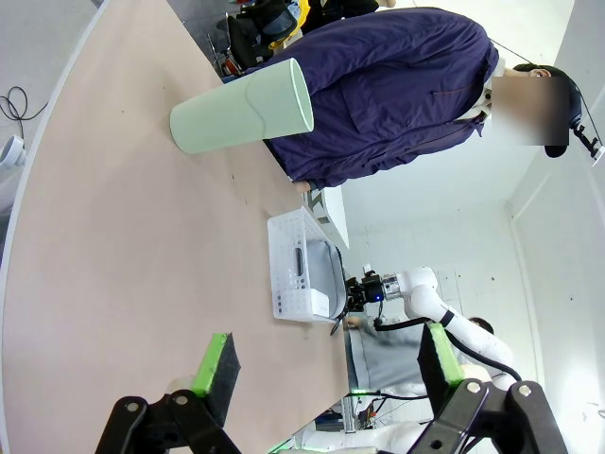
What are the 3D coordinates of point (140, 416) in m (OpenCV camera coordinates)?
(-0.047, 0.053, 0.081)

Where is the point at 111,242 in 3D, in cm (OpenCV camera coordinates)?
(-16.6, 0.9, 26.6)

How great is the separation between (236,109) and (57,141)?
0.194m

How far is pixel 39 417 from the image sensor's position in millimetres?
154

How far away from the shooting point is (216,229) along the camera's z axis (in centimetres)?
45.8

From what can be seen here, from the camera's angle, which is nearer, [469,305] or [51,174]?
[51,174]

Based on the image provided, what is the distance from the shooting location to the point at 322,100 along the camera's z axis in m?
0.763

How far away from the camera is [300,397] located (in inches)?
25.94

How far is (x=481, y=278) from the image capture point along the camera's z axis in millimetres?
3191

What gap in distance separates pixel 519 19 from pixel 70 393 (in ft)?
9.491

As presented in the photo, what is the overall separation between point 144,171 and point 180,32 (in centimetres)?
24.5

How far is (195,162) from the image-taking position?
42.7 centimetres

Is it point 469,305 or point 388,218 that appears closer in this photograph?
point 469,305

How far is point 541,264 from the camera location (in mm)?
2722

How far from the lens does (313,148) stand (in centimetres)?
84.0

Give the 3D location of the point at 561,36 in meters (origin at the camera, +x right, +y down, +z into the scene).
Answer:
(2.003, -1.516, 1.772)

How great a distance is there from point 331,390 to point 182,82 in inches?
34.13

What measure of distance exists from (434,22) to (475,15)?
1.912 meters

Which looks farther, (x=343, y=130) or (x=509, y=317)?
(x=509, y=317)

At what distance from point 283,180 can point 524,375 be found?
3.219 metres

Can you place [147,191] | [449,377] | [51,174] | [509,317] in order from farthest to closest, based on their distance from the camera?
[509,317] → [147,191] → [51,174] → [449,377]

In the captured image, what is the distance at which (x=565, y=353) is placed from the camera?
2199 mm

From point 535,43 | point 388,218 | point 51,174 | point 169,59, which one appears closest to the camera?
point 51,174
